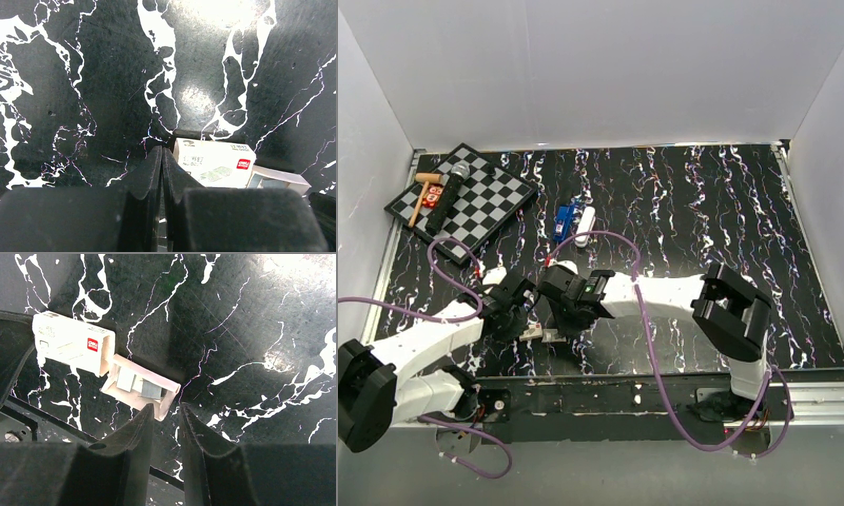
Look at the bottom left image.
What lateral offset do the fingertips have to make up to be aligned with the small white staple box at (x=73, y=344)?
left by 0.064 meters

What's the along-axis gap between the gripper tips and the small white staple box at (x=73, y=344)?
approximately 0.029 meters

